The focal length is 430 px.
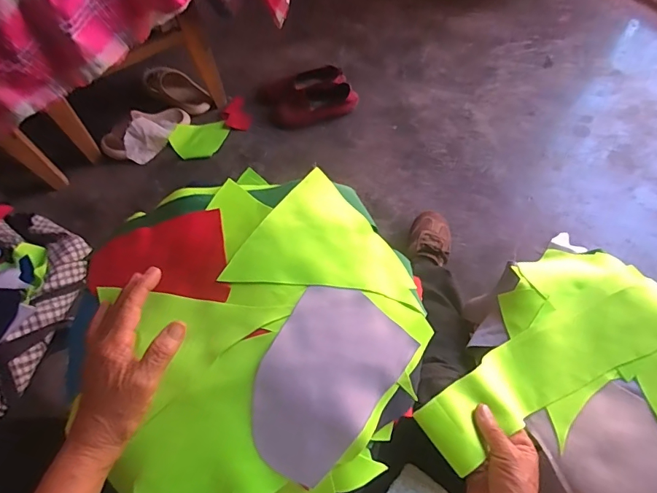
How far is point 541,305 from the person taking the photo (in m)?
0.572

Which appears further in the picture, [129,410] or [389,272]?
[389,272]

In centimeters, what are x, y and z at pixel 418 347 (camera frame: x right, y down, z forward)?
(9.1, 10.2, 43.2)

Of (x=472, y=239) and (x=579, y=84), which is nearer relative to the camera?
(x=472, y=239)

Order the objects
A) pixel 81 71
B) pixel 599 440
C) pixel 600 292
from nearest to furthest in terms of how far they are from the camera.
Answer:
pixel 599 440 < pixel 600 292 < pixel 81 71

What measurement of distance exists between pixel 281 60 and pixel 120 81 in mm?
434

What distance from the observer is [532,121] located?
113.4 centimetres

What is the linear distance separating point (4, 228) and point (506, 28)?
4.692 feet

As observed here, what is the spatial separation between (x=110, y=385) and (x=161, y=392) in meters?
0.051

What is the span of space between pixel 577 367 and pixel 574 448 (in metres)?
0.096

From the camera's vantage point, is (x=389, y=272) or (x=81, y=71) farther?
(x=81, y=71)

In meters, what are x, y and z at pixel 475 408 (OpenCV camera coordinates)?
(0.157, 0.172, 0.454)

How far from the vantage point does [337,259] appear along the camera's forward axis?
44.3 cm

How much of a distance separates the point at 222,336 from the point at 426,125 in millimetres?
908

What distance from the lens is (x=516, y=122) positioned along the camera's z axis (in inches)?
44.66

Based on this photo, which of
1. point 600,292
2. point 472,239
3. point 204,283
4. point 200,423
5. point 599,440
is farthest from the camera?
point 472,239

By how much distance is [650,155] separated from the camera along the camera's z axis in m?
1.077

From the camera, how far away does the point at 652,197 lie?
3.384ft

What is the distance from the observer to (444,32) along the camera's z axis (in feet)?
4.218

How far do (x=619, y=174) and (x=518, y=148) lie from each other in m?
0.251

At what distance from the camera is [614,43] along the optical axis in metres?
1.271

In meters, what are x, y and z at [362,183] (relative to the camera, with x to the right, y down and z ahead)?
(0.084, -0.157, 1.062)

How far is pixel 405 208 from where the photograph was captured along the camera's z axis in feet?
3.369
